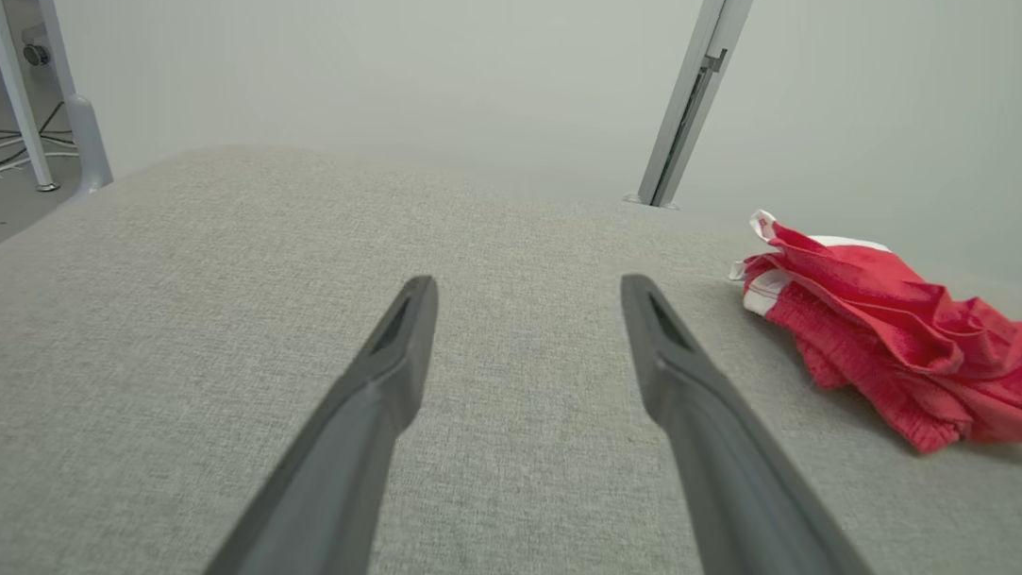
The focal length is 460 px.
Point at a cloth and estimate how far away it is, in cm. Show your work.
Location: (957, 375)
Opposite edges: (885, 419), (946, 291)
Apparent size = √((946 − 885)² + (419 − 291)²) = 142 px
Physical size ≈ 7.5 cm
Depth = focal length × physical size / apparent size = 460 × 7.5 / 142 = 24.3 cm
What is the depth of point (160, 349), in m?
0.213
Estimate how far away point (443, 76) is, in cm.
74.0
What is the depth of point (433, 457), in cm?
19.4
